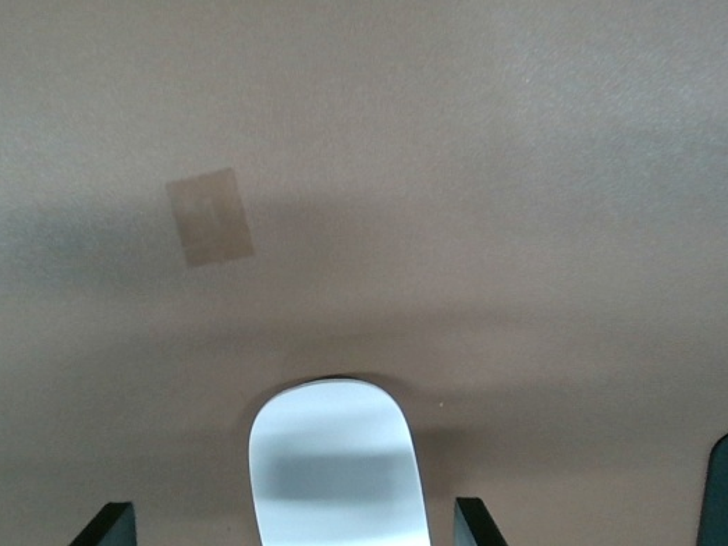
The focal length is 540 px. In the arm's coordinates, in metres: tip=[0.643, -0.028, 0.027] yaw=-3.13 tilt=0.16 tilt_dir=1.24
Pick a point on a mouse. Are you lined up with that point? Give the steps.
Mouse: pixel (334, 475)
Where the gripper would land: (304, 472)
Error right in the picture ≈ 0.010 m
Error up in the picture ≈ -0.001 m
Picture right, in the arm's axes = (cos(yaw), sin(yaw)) = (cos(-3.13), sin(-3.13)) = (-1.000, -0.012)
Picture up, in the arm's axes = (-sin(yaw), cos(yaw)) = (0.012, -1.000)
Move = error right · picture right + error up · picture up = 0.010 · (-1.000, -0.012) + (-0.001) · (0.012, -1.000) = (-0.010, 0.001) m
New position = tip + move = (0.643, -0.028) + (-0.010, 0.001) = (0.633, -0.027) m
Distance to move = √((-0.010)² + 0.001²) = 0.010 m
Lined up (within 0.02 m)? 0.010 < 0.02, so yes
